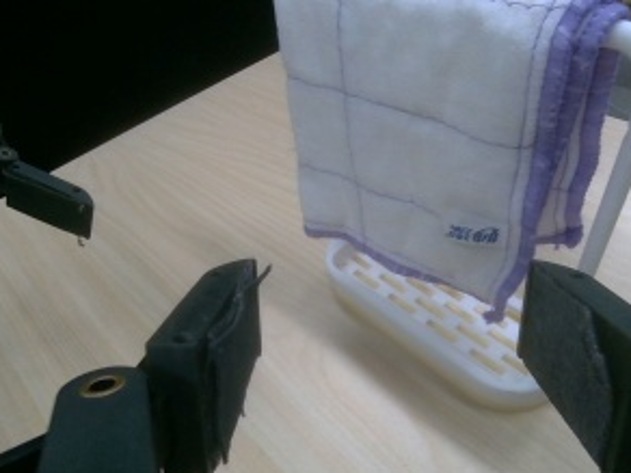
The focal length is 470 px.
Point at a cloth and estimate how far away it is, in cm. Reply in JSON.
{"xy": [448, 91], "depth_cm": 16.8}
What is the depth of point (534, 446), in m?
0.24
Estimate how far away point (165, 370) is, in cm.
6.6
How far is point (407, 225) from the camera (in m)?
0.22
